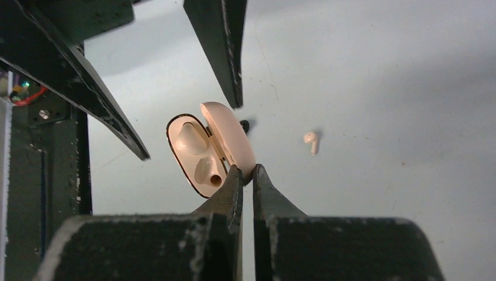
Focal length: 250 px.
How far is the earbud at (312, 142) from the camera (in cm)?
36.1
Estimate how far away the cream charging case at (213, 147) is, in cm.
14.6
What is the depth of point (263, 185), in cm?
10.6
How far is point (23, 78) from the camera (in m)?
0.44
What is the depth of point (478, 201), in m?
0.32
